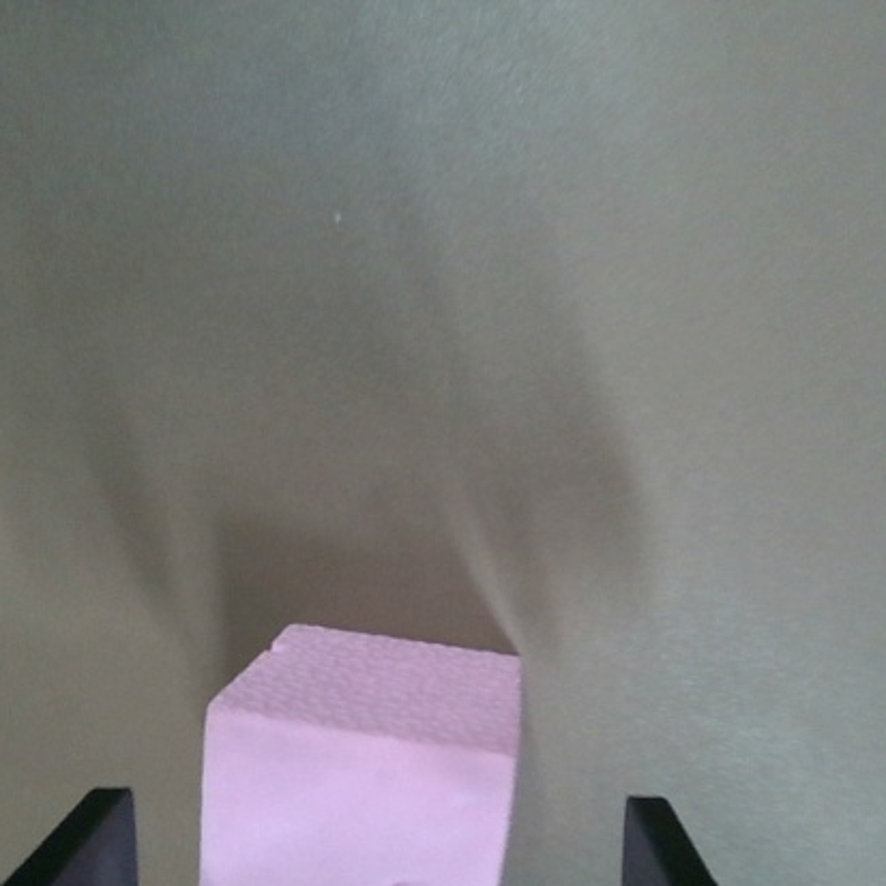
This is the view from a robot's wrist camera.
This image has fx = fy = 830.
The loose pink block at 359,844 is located 10 mm from the end effector's fingertips.
